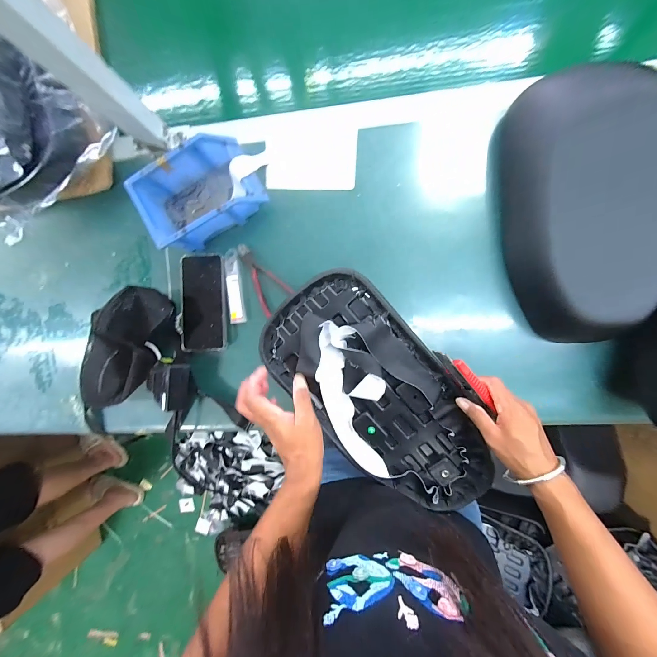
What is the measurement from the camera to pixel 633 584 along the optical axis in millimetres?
250

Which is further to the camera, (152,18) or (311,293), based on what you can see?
(152,18)

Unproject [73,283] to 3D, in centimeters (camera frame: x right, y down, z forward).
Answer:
(-50.2, -8.9, 55.3)

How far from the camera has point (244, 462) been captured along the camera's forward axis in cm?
88.6

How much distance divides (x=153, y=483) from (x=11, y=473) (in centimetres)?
63.9

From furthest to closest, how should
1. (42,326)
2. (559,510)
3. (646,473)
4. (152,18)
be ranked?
(646,473) > (152,18) > (42,326) > (559,510)

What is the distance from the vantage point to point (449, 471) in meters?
0.40

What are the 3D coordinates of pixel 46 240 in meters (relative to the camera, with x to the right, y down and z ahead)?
(-0.533, -0.167, 0.532)

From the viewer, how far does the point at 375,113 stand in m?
0.46

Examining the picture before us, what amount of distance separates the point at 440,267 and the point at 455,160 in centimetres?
16.2

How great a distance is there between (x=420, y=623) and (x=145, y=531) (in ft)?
6.19

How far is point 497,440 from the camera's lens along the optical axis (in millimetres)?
318

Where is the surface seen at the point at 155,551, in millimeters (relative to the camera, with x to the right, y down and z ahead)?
(-914, 1179, 1490)

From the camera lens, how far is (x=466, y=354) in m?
0.46

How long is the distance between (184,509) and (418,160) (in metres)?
1.73

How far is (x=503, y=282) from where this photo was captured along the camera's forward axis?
0.45 metres

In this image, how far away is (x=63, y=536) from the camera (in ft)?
3.61

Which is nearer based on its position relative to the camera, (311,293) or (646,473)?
(311,293)

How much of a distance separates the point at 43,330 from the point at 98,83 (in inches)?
18.46

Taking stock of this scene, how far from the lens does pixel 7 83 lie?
15.85 inches

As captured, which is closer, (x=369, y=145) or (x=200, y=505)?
(x=369, y=145)

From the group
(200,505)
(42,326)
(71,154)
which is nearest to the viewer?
(71,154)

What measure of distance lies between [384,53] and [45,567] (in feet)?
5.96
